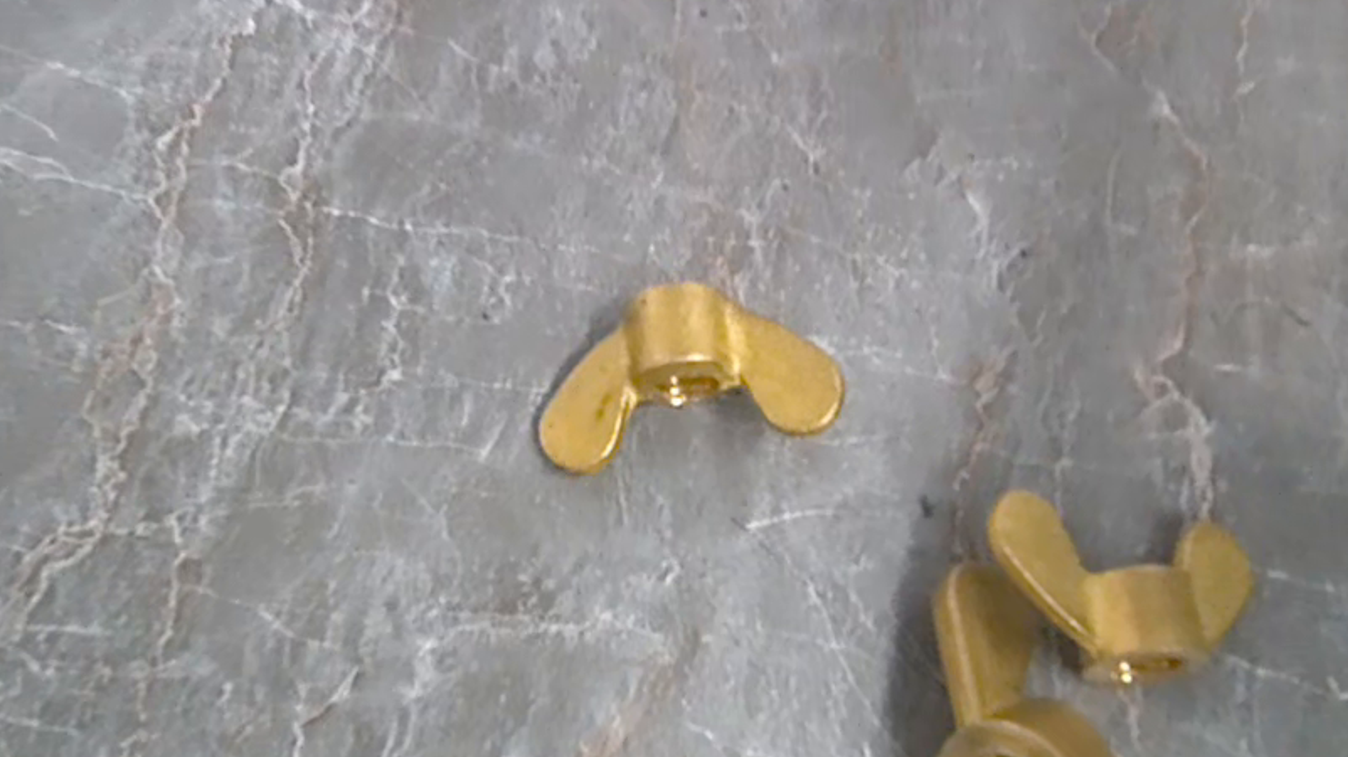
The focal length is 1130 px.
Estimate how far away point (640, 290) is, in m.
0.160
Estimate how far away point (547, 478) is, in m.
0.148
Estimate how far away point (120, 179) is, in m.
0.161
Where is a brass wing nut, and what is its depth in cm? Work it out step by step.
Pixel: (684, 352)
Edge pixels: (556, 391), (815, 345)
Span in the image = sqrt((815 - 556)**2 + (391 - 345)**2) = 263 px
Real span ~ 3.4 cm
Depth = focal length * real span / span in the image = 1130 * 3.4 / 263 = 14.6 cm
